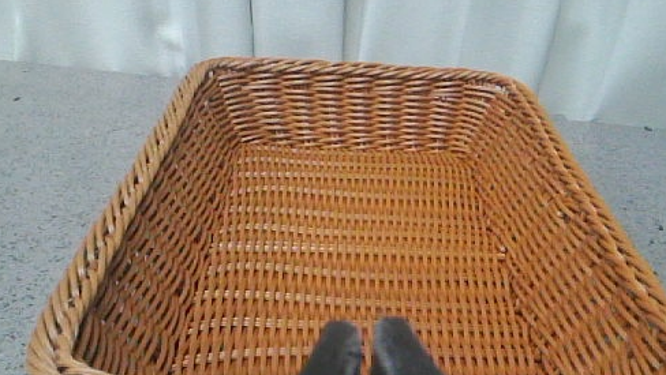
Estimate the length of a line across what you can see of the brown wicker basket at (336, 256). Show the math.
Actual size ≈ 24.3 cm
Edges: (66, 271), (629, 240)
Size in pixels = √((629 - 66)² + (271 - 240)²) = 564 px
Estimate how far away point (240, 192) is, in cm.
43.0
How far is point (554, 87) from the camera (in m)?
0.630
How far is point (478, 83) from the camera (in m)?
0.495
